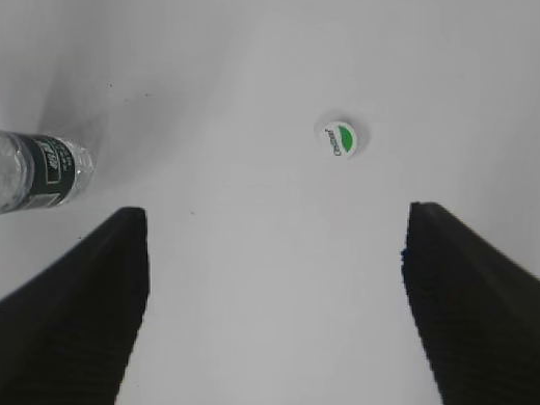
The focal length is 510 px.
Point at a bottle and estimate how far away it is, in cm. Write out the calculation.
Position in the image: (2, 171)
Endpoints: (20, 135), (20, 209)
Size in pixels = 209 - 135 = 74 px
Real size ≈ 5.1 cm
Distance = focal length * real size / size in pixels = 510 * 5.1 / 74 = 35.1 cm
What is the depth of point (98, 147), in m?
0.440
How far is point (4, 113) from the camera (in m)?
0.452
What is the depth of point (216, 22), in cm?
43.2
